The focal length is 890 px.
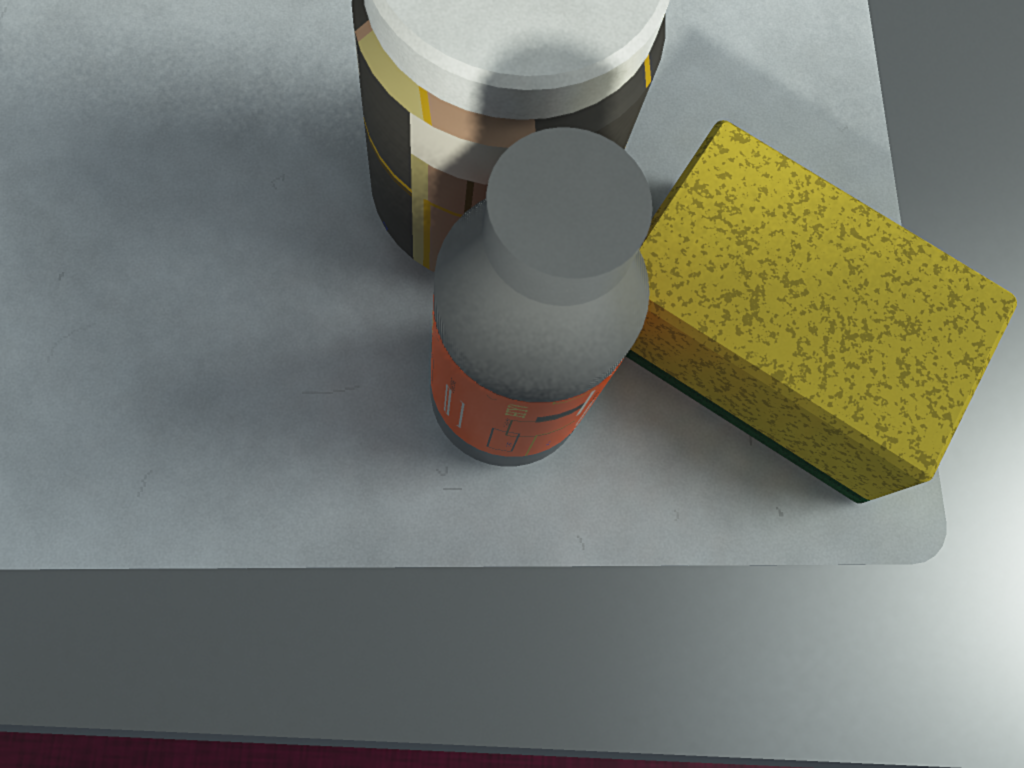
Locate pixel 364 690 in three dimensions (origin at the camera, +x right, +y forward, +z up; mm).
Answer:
(-41, 250, -86)

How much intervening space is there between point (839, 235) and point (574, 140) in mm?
126

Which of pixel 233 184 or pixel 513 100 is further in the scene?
pixel 233 184

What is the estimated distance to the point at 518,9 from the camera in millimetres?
191

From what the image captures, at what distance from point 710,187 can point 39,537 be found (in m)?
0.216

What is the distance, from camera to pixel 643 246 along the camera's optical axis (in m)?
0.252

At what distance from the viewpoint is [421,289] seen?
11.21 inches

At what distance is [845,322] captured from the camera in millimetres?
251

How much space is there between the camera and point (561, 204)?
16.0 cm

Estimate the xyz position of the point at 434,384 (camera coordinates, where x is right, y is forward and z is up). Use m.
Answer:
(-0.021, 0.245, 0.000)

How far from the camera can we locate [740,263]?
0.253m

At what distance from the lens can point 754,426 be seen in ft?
0.894

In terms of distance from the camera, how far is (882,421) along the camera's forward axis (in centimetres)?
24.3

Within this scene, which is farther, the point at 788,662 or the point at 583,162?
the point at 788,662

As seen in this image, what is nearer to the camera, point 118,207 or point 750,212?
point 750,212

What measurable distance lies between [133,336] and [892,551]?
241mm

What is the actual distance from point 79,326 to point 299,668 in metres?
0.122
